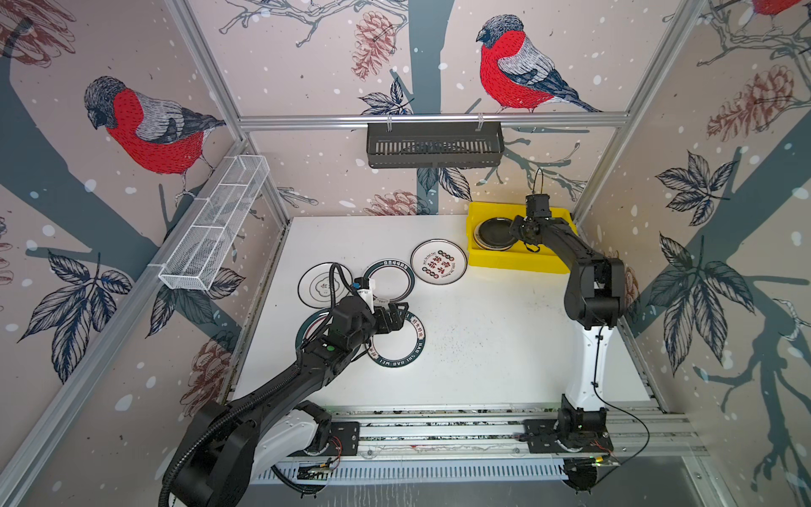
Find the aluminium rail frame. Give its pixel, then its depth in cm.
(450, 433), 75.8 cm
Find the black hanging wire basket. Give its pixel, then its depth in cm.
(437, 144), 109.3 cm
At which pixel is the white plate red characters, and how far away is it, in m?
(436, 261), 1.104 m
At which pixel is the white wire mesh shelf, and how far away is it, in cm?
(194, 260), 72.0 cm
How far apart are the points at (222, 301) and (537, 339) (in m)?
0.948
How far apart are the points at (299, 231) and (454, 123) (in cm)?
72.4
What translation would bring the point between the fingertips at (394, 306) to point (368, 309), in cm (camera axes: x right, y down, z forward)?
-5.9, -0.6, -7.2
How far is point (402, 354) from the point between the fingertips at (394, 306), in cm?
14.9
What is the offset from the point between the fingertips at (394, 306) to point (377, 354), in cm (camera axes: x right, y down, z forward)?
-5.0, 14.3, 2.7
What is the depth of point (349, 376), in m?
0.849
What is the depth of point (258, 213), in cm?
112.6
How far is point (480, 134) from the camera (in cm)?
96.4
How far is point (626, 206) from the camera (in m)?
0.990
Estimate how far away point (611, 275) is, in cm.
60.4
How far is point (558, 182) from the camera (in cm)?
118.1
